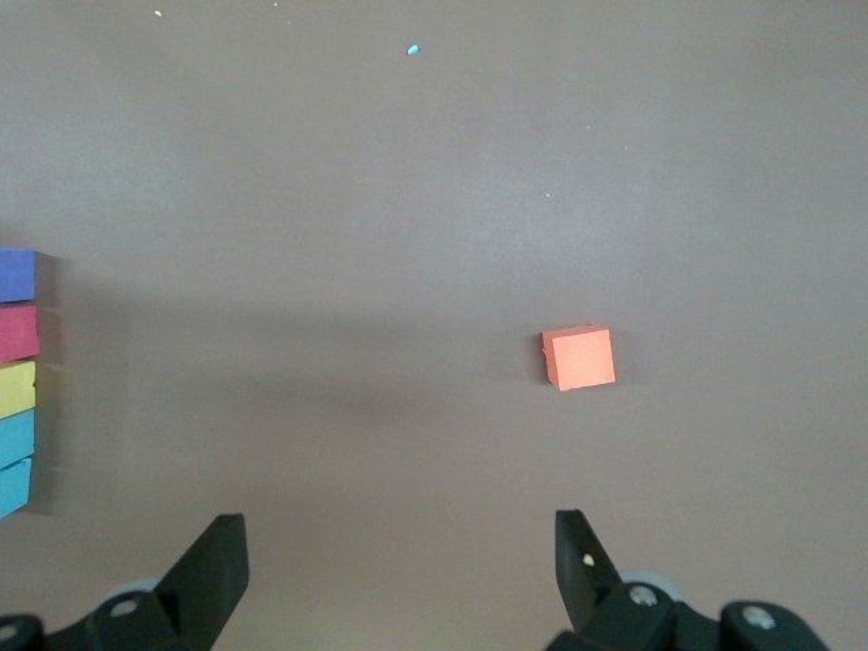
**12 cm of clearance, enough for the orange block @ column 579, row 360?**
Yes.

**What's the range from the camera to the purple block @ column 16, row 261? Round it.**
60 cm.

